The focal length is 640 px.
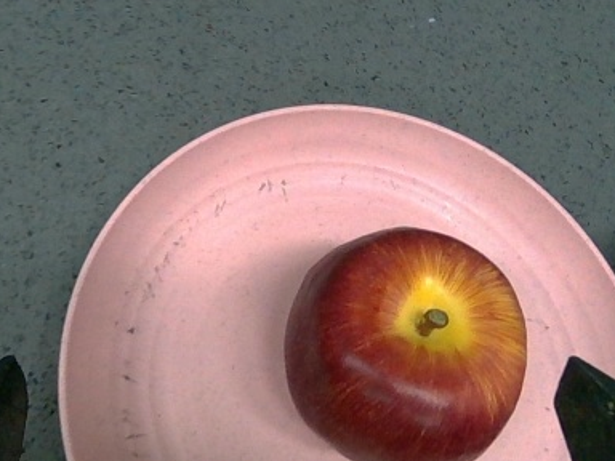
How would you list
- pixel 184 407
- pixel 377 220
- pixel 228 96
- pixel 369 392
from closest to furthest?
pixel 369 392
pixel 184 407
pixel 377 220
pixel 228 96

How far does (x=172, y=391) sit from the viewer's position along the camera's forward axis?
0.758 feet

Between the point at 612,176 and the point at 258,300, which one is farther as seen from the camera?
the point at 612,176

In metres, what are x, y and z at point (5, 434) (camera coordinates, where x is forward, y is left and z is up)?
(0.085, 0.043, -0.029)

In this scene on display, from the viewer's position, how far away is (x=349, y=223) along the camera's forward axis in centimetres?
28.1

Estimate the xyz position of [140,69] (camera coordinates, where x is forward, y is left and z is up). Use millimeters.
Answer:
(303, 80, 77)

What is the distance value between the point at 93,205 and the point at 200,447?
11.1 centimetres

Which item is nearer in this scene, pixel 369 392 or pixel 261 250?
pixel 369 392

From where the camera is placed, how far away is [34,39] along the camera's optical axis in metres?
0.30

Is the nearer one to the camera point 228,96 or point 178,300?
point 178,300

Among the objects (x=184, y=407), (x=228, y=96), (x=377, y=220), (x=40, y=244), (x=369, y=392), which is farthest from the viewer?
(x=228, y=96)

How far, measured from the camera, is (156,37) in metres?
0.32

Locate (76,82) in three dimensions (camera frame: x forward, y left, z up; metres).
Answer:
(0.291, 0.108, 0.069)

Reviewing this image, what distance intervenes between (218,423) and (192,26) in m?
0.20

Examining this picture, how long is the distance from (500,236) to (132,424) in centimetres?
17.4

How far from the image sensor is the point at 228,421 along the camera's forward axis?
0.764 feet

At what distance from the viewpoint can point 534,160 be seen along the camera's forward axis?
1.111 feet

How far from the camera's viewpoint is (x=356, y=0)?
0.36 m

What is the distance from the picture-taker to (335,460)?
0.24 meters

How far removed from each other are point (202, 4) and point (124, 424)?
0.717 ft

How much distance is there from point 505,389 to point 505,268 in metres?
0.10

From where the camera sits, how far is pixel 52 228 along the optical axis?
256 millimetres

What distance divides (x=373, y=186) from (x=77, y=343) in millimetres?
144
